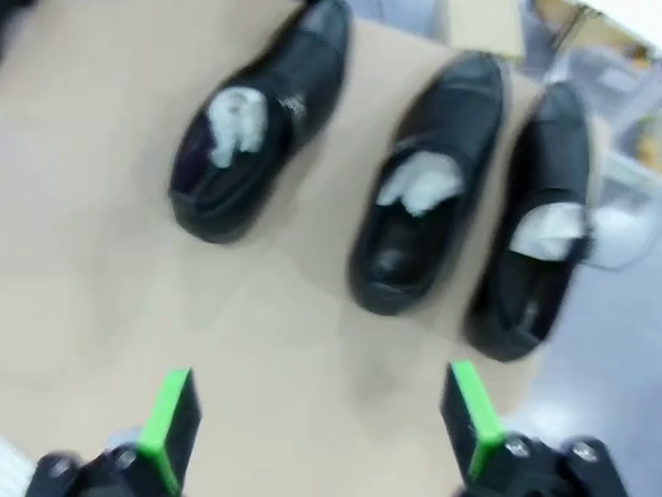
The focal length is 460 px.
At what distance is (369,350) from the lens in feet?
1.319

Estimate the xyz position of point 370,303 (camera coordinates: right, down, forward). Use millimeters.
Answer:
(30, 41, 347)

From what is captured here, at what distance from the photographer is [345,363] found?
1.317 feet

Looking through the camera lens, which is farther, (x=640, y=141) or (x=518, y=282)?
(x=640, y=141)

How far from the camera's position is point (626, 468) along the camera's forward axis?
3.819 feet

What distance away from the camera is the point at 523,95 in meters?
0.431

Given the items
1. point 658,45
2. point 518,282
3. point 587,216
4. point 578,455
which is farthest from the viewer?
point 658,45

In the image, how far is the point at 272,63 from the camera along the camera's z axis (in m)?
0.376

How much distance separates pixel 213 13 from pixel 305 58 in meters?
0.163

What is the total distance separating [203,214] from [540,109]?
1.036ft

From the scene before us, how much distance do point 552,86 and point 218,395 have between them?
0.433 meters

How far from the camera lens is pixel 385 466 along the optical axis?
1.265 feet

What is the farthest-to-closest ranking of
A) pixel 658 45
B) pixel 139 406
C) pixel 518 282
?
1. pixel 658 45
2. pixel 139 406
3. pixel 518 282

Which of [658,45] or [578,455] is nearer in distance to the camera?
[578,455]

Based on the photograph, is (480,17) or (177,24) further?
(480,17)

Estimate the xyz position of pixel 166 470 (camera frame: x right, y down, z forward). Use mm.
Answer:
(-37, 51, 93)

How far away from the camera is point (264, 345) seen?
40.7 cm

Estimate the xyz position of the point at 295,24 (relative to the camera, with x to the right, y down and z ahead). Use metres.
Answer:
(-0.033, -0.213, 0.408)

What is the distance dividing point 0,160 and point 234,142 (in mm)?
337

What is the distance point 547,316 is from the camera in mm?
319

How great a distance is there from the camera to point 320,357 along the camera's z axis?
1.324 feet

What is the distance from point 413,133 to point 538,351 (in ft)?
0.744

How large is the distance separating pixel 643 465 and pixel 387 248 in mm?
1465
